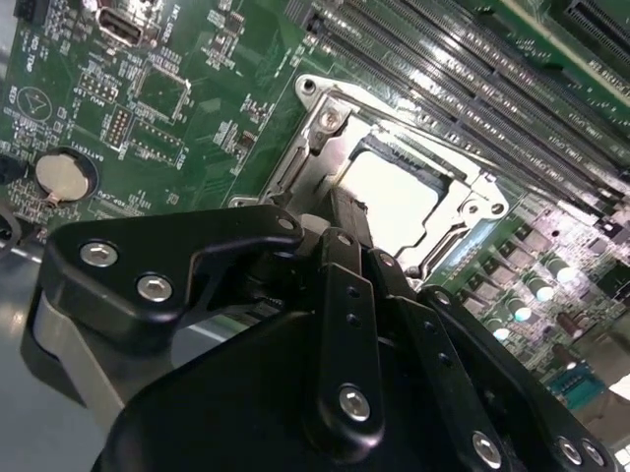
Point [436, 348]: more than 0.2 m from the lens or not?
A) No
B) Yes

A) No

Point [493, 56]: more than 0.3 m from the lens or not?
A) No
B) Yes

A) No

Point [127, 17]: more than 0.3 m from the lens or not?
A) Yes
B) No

B) No

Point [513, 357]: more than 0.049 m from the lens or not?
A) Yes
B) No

A) Yes

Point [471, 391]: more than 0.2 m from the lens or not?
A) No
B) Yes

A) No

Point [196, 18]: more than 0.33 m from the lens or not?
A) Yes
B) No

B) No

